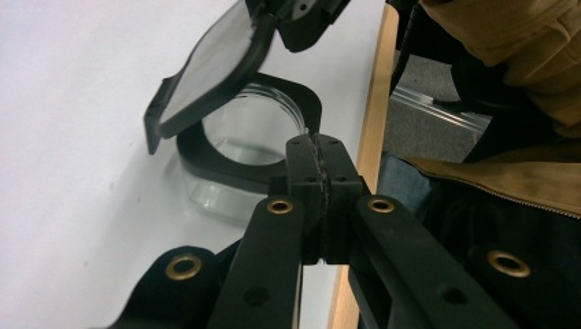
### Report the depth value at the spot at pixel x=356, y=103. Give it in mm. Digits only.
303

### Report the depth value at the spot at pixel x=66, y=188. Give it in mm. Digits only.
204

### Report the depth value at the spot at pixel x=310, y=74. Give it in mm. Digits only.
310

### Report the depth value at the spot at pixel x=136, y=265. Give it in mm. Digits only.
191

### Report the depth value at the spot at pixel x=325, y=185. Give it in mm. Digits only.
89

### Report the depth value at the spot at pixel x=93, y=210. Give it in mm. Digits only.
201

